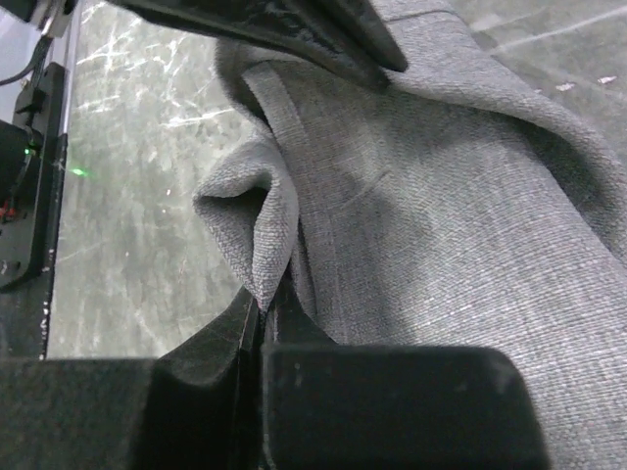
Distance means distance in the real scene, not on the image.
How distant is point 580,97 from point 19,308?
34.5 cm

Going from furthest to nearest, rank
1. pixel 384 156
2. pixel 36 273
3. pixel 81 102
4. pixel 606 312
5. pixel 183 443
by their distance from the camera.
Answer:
1. pixel 81 102
2. pixel 36 273
3. pixel 384 156
4. pixel 606 312
5. pixel 183 443

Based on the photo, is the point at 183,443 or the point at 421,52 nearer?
the point at 183,443

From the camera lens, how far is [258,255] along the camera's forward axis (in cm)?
11.0

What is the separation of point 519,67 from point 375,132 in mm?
53

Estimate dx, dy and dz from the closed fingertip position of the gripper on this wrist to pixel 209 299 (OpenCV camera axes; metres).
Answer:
(-0.034, 0.012, 0.048)

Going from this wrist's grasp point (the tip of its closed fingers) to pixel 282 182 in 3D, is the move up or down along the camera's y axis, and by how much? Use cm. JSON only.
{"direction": "up", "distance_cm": 3.1}

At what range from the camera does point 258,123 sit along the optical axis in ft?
0.516

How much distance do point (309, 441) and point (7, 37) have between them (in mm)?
648

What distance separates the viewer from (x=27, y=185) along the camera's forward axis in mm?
312

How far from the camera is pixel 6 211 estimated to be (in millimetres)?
319

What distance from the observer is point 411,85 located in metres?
0.121

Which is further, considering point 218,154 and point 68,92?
point 68,92

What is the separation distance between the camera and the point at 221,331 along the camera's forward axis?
0.303ft

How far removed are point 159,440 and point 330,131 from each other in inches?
5.24

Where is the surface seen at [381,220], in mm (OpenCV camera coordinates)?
(23, -5, 146)

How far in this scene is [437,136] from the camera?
0.136 metres

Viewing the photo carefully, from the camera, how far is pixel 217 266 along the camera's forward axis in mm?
199

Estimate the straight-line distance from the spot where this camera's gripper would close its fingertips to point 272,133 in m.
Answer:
0.056

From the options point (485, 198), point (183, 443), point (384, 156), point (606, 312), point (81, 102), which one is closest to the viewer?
point (183, 443)

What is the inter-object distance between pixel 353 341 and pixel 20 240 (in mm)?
282

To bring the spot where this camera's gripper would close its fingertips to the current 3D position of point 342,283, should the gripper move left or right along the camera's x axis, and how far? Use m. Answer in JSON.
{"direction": "right", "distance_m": 0.025}

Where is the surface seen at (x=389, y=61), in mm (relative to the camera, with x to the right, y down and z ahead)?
(20, -47, 115)

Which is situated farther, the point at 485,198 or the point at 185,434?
the point at 485,198

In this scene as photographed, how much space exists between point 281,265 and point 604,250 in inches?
3.14

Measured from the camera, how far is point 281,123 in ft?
0.500

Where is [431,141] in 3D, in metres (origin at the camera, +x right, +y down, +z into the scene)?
(0.037, -0.030, 0.138)
